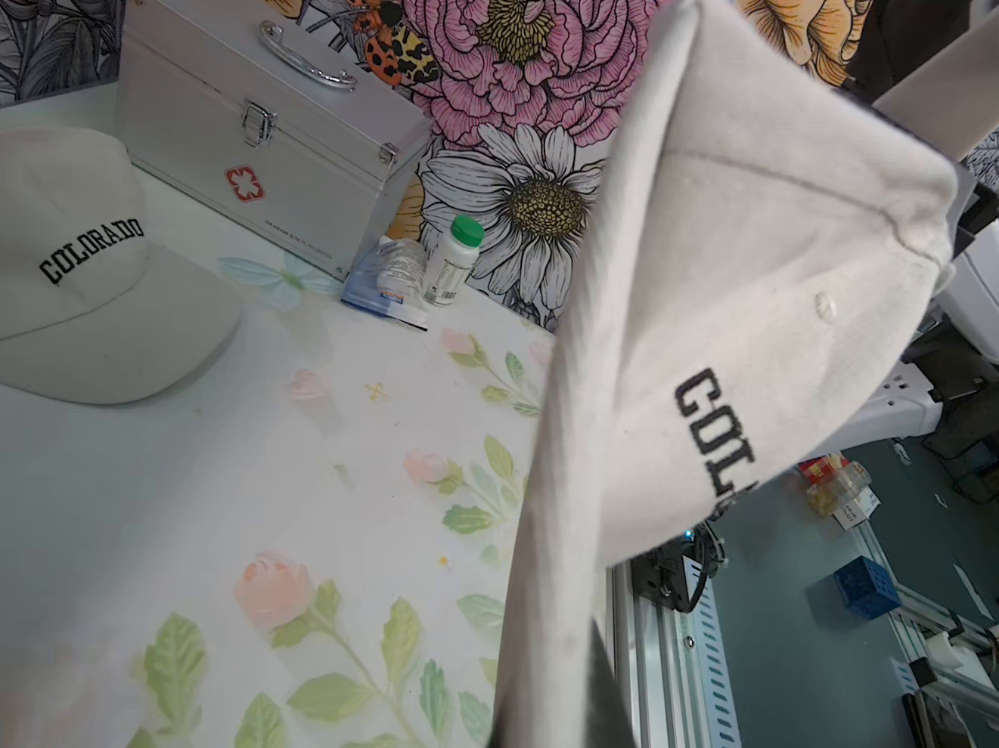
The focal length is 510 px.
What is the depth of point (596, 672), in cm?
7.6
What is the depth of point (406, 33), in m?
0.622
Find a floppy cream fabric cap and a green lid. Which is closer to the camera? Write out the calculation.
Floppy cream fabric cap: at (13, 276), depth ≈ 35.7 cm
Green lid: at (467, 230), depth ≈ 61.0 cm
Comparison: 35.7 < 61.0
Closer: floppy cream fabric cap
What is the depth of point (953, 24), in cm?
26.9
